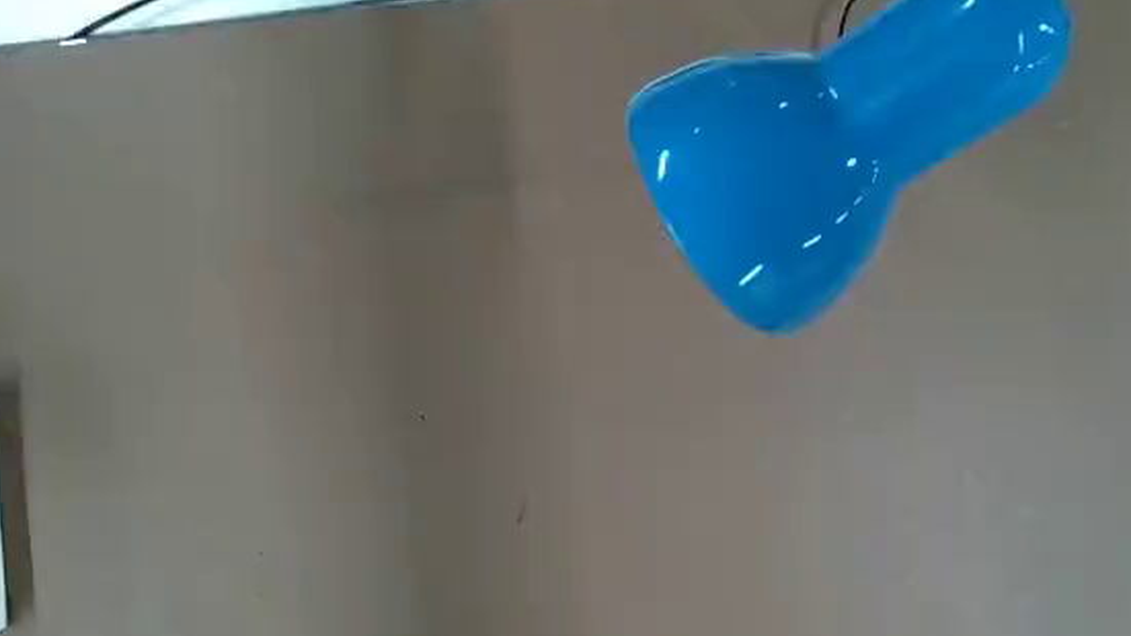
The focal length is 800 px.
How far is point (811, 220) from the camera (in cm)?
27.0
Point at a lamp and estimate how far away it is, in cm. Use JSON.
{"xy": [776, 156], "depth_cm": 26.3}
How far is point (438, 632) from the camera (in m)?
0.58
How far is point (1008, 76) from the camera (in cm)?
24.2
